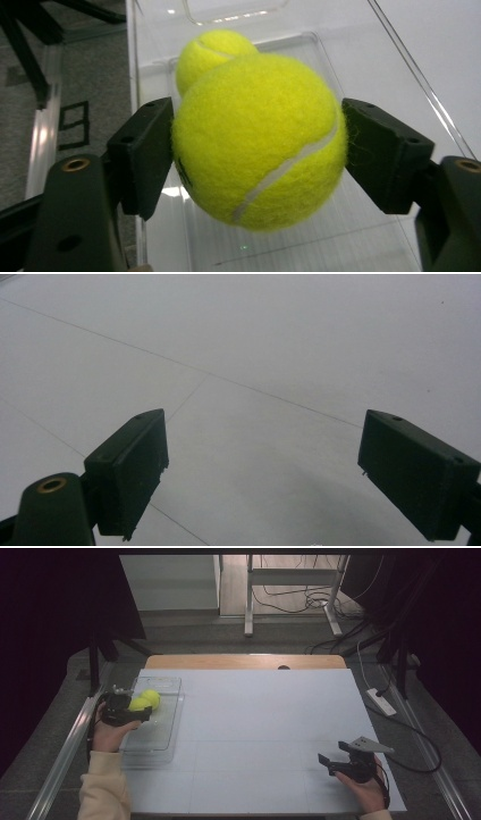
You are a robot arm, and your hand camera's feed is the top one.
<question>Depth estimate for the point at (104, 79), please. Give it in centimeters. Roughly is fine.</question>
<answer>approximately 108 centimeters</answer>
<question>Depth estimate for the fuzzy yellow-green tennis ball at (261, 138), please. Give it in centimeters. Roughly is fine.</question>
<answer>approximately 8 centimeters</answer>
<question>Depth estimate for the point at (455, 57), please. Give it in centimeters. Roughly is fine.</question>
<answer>approximately 23 centimeters</answer>
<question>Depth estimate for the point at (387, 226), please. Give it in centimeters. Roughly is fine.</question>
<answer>approximately 17 centimeters</answer>
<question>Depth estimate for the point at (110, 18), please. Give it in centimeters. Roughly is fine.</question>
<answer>approximately 117 centimeters</answer>
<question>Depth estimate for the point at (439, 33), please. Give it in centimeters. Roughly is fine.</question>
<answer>approximately 24 centimeters</answer>
